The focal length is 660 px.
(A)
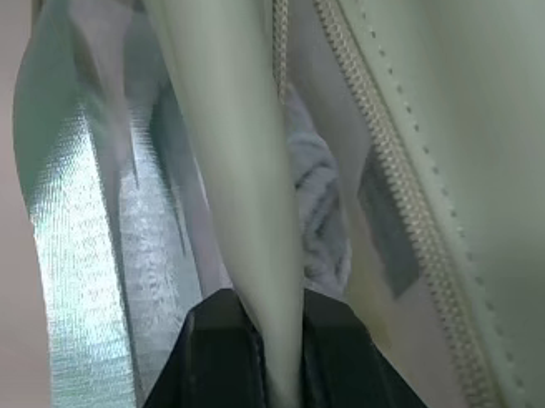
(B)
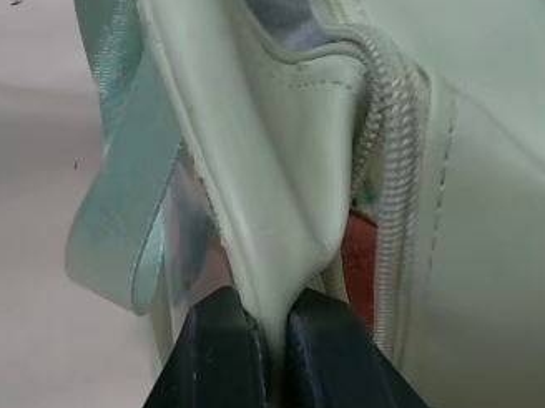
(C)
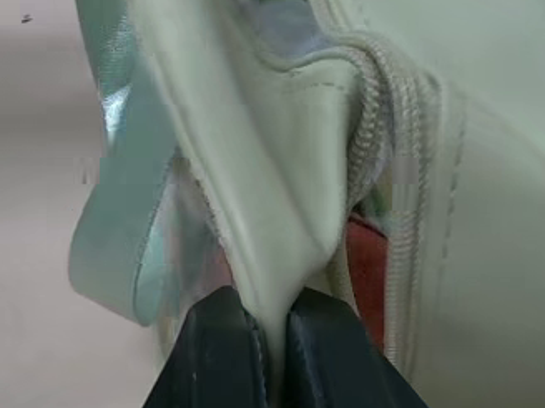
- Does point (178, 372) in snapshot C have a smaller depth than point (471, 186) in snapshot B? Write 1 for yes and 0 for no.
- 1
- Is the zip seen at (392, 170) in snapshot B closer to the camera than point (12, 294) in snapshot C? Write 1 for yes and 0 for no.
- 1
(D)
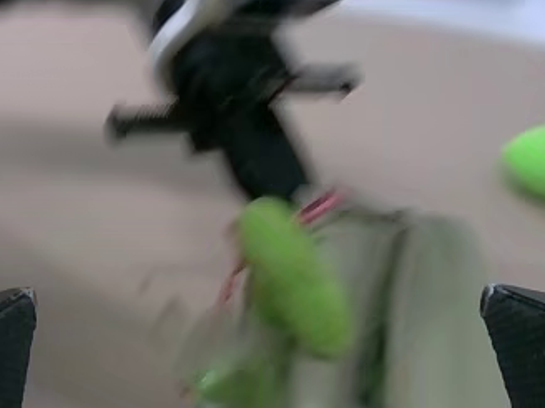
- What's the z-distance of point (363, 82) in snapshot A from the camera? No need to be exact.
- roughly 0.11m
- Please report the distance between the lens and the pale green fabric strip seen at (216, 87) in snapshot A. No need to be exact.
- roughly 0.08m
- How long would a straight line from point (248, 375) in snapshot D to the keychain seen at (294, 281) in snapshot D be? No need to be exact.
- roughly 0.04m
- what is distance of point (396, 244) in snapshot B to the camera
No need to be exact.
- roughly 0.10m
